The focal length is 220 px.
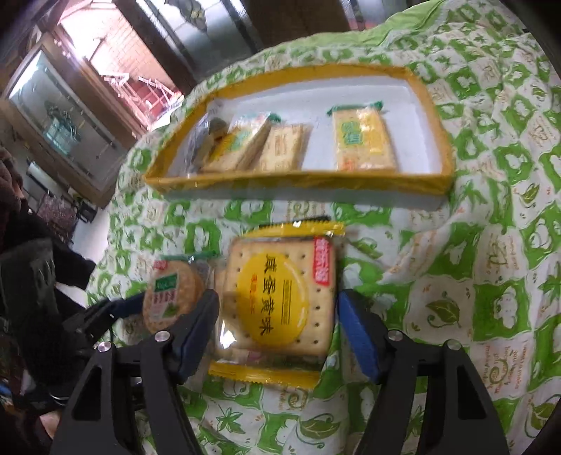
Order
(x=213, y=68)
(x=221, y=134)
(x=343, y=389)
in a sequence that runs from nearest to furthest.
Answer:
(x=343, y=389), (x=221, y=134), (x=213, y=68)

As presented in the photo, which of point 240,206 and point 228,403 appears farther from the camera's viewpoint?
point 240,206

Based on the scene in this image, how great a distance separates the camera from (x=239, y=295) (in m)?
0.118

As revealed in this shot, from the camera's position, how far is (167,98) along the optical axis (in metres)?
2.853

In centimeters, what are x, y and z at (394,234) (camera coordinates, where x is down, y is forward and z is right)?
(-0.1, 13.3, 8.0)

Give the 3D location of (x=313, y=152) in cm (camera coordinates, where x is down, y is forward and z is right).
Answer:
(-7.8, 19.0, 3.3)

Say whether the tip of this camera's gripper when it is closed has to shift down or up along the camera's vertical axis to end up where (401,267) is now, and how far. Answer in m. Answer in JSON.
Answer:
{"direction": "up", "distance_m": 0.019}

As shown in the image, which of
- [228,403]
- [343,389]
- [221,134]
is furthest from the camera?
[221,134]

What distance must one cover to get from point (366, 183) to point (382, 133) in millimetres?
66

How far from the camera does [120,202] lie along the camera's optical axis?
295 mm

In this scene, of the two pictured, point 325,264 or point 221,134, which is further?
point 221,134

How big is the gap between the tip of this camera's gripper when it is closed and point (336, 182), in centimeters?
7.9

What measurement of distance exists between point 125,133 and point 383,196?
81.29 inches

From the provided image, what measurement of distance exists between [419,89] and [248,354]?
0.259m

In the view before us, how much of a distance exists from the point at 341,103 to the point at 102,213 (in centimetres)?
229.3

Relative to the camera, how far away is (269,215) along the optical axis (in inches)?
6.86

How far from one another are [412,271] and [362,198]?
63 mm

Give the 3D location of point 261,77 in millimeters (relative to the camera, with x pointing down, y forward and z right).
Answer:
(-219, 239, -25)

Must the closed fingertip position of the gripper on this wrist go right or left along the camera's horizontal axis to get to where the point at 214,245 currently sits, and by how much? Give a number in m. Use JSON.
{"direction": "left", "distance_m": 0.056}

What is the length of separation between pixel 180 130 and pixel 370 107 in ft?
0.791

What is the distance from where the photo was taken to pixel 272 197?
17.4 cm

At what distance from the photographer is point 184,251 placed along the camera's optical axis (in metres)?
0.190

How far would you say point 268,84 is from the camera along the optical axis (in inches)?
9.76

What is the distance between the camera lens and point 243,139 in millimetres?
208

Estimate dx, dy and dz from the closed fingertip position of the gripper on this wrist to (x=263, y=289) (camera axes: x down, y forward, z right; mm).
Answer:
(-7, -15, -9)

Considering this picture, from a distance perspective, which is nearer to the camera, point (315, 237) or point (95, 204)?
point (315, 237)

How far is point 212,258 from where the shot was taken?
173mm
